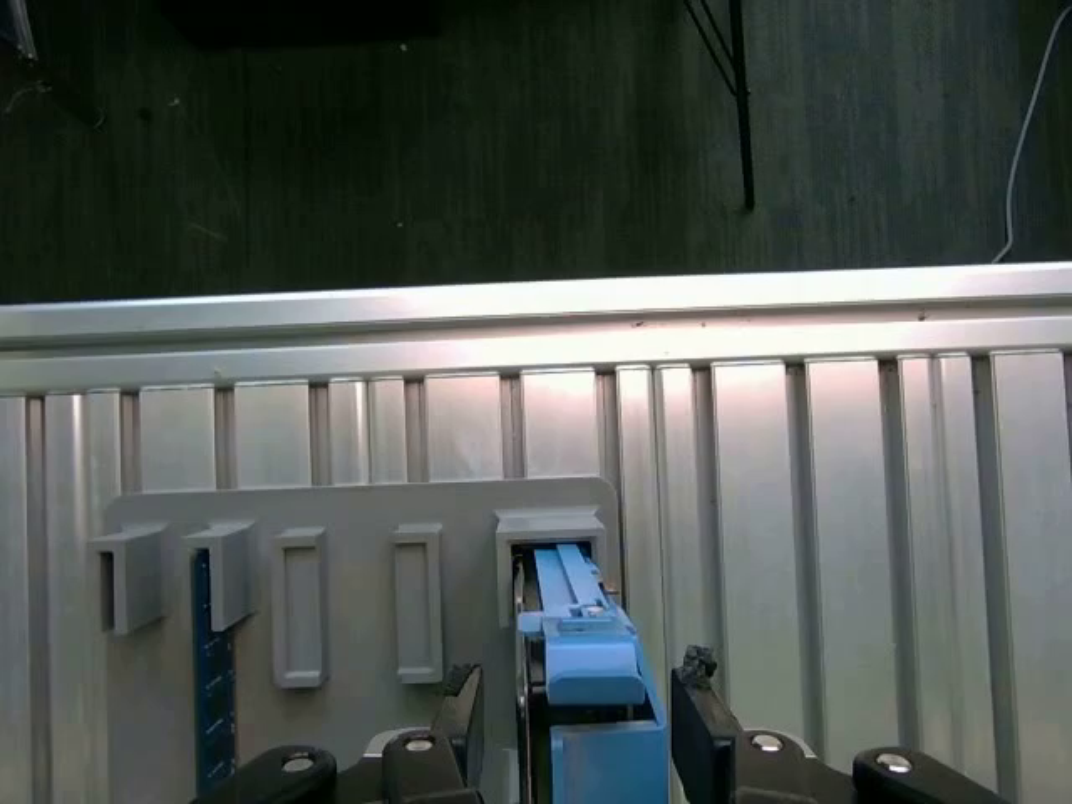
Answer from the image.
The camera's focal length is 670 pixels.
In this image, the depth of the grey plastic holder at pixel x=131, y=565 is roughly 10 in.
